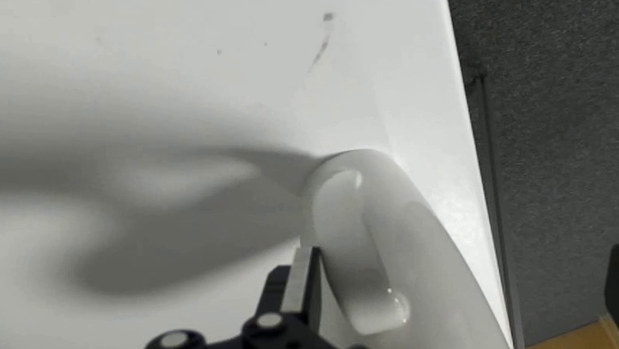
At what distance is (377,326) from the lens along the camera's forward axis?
0.157m

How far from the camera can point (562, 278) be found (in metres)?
2.999

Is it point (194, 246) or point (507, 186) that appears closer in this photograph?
point (194, 246)

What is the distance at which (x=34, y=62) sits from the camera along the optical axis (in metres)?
0.162

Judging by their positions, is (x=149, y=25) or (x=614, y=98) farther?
(x=614, y=98)

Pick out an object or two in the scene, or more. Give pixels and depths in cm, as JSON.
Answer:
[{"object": "mug", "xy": [417, 270], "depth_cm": 16.6}]

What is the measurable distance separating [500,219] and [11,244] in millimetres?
1204

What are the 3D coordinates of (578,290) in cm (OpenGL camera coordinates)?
(175.1, -75.4, -325.1)

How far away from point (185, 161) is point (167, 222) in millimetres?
40

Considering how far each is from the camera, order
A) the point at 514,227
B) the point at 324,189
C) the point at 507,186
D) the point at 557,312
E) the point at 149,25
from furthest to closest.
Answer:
the point at 557,312, the point at 514,227, the point at 507,186, the point at 324,189, the point at 149,25

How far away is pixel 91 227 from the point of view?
0.747 ft

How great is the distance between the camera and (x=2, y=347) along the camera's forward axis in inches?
11.40

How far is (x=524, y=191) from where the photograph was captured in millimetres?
2105

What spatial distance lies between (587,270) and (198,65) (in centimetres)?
332.9

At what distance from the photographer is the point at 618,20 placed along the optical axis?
1455 mm

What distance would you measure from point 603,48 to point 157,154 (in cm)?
167.4

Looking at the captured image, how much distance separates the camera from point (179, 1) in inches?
6.15

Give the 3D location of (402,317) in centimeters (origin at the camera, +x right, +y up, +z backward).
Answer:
(2.9, -4.4, -15.7)
